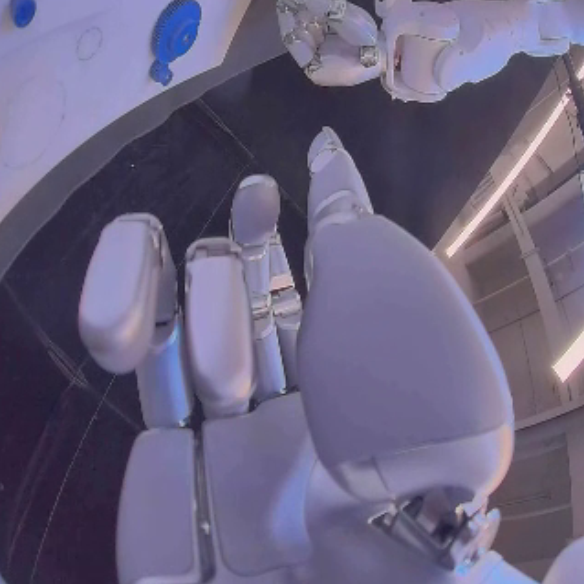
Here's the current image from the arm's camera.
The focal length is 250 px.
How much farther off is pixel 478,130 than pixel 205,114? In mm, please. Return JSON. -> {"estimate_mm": 191}
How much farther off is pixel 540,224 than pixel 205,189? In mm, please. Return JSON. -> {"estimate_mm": 1015}
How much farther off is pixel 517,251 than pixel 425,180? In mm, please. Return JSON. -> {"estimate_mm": 889}
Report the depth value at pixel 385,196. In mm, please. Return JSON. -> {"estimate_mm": 1033}
